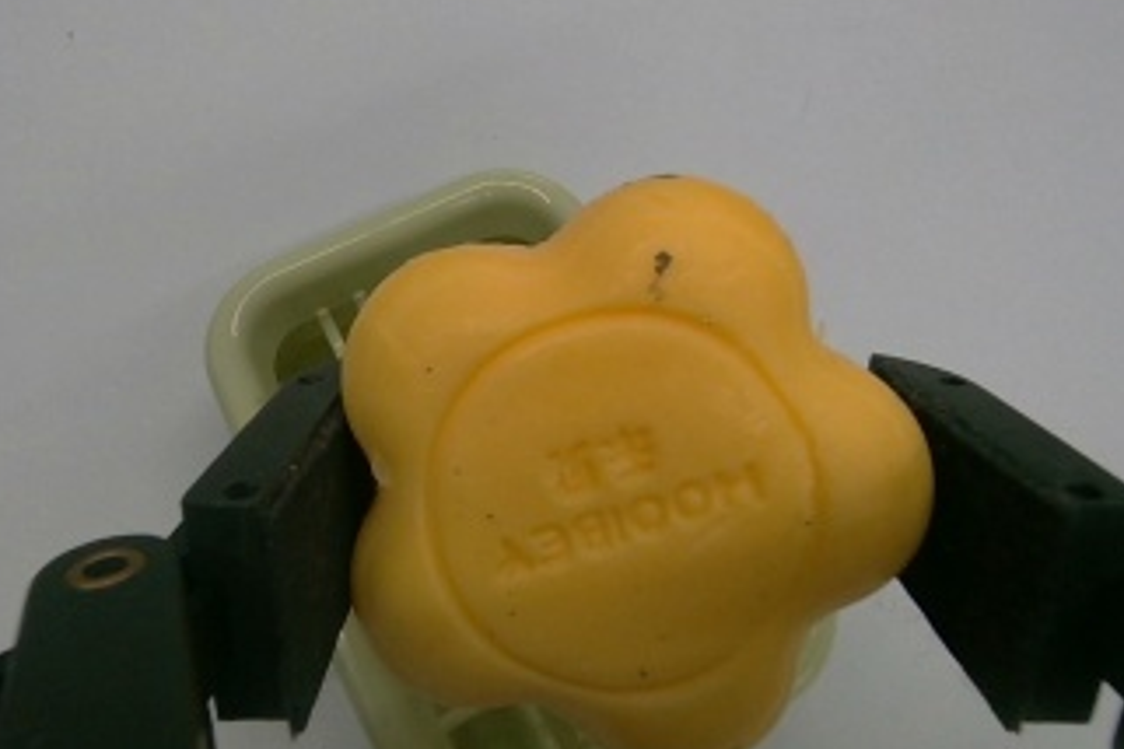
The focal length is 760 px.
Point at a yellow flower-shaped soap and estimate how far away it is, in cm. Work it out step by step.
Position in the image: (656, 470)
Edges: (447, 253), (773, 717)
Span in pixels = √((773 − 447)² + (717 − 253)²) = 567 px
True span ≈ 5.5 cm
Depth = focal length × true span ÷ span in pixels = 760 × 5.5 ÷ 567 = 7.4 cm
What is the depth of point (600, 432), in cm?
6.8
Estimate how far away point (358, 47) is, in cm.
22.0
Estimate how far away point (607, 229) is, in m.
0.069
